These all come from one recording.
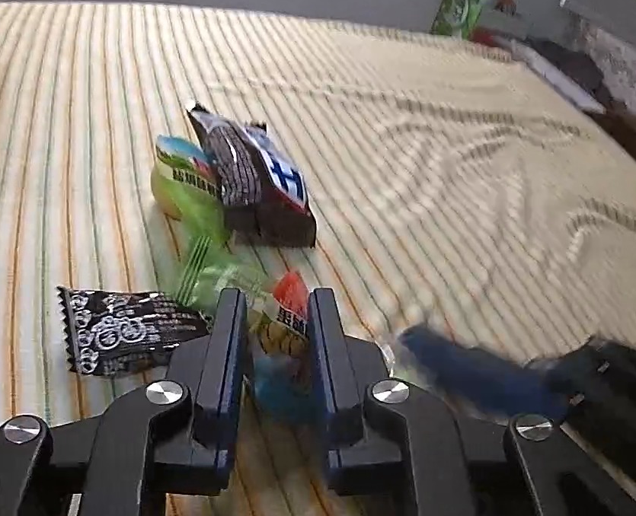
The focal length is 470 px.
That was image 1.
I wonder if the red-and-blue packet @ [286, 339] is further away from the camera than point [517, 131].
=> No
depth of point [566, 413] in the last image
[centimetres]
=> 12.5 cm
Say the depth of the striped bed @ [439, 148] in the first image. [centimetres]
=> 26.8 cm
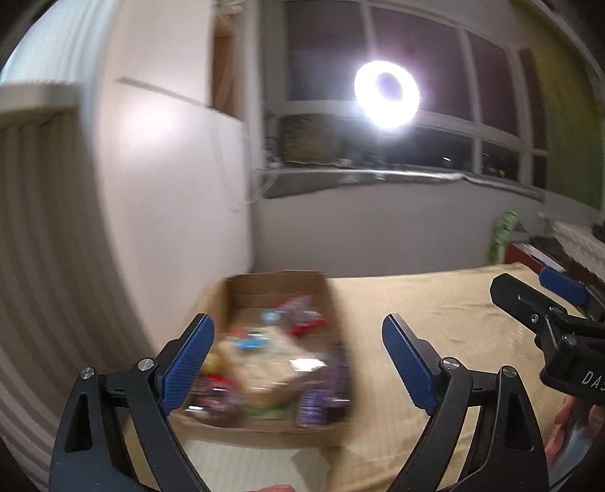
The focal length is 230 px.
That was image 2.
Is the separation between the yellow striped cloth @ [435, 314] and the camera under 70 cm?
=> Yes
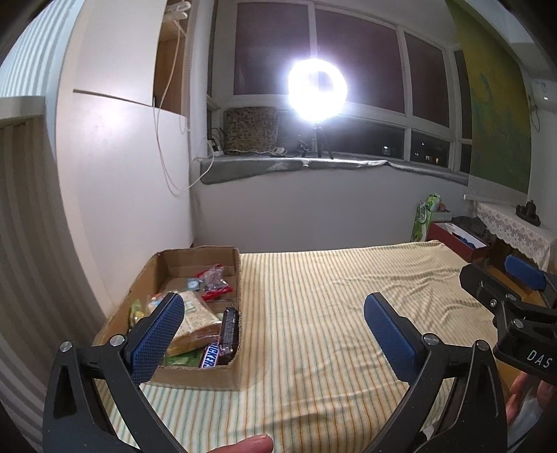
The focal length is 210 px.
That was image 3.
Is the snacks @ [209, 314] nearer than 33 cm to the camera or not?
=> Yes
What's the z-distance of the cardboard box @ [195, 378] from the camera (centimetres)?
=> 16.7 cm
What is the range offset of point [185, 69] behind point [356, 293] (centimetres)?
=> 26.1 cm
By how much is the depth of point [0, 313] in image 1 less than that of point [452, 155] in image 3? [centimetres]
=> 141.4 cm
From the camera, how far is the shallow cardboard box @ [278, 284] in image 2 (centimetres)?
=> 36.7 cm
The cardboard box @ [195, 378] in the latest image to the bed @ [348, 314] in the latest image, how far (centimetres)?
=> 24.0 cm
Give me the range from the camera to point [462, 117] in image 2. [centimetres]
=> 122.3 cm
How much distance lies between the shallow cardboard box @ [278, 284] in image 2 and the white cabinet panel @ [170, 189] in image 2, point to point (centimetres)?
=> 23.8 cm
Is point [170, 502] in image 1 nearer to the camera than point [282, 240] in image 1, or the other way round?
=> Point [170, 502] in image 1
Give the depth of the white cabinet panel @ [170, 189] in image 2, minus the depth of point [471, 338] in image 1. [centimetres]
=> 16.3 cm
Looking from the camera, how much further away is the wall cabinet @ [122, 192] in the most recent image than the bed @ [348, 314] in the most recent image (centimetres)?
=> 4.7 cm
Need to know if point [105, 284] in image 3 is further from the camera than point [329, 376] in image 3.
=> Yes
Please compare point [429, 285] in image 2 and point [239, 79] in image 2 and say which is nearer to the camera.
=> Point [429, 285] in image 2
